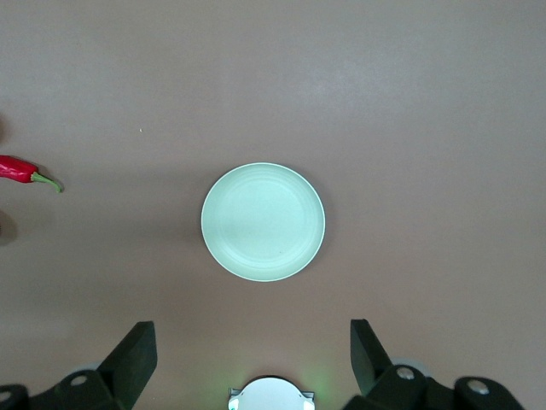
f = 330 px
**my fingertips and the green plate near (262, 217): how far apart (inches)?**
17.7 in

